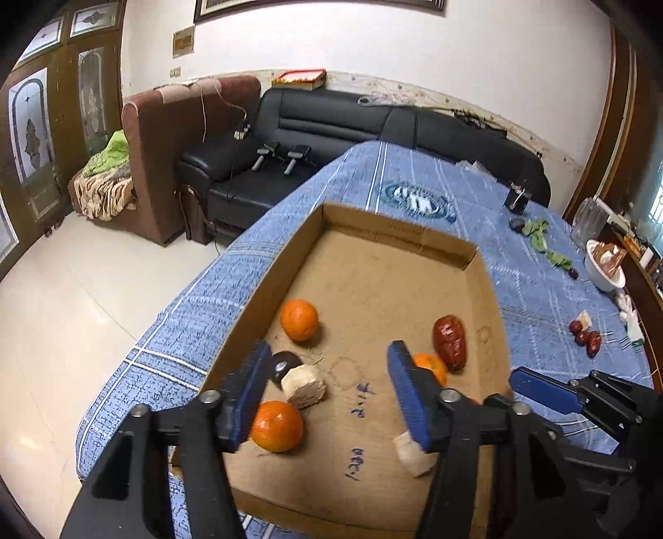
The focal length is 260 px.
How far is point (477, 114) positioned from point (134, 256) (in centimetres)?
225.9

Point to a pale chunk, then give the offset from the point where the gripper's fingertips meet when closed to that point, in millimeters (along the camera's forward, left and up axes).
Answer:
(303, 385), offset (14, 16, -30)

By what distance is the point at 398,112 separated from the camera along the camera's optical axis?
1.109 meters

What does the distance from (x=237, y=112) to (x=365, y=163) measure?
4.168 feet

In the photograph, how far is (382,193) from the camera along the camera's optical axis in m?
0.413

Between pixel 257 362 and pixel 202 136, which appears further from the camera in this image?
pixel 202 136

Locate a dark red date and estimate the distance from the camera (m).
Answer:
[449,341], 0.183 m

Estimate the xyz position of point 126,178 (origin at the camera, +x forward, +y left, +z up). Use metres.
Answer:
(1.106, 1.259, 0.619)

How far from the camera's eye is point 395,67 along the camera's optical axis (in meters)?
1.090

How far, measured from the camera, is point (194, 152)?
107.7 cm

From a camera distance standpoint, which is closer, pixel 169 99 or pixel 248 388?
pixel 248 388

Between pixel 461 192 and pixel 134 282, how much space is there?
152.8cm

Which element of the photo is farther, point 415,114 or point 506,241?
point 415,114

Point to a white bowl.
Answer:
[603,270]

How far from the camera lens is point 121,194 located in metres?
1.086

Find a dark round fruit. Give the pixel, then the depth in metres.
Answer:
[285,364], 0.160 metres

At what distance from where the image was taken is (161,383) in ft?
0.473

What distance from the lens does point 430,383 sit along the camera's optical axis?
0.270 feet

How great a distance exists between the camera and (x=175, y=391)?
5.67 inches

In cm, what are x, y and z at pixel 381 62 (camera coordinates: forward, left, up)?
(109.6, -30.3, 129.7)

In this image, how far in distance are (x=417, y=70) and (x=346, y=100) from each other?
49.8 cm

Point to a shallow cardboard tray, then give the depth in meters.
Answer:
[265,285], 0.195 meters
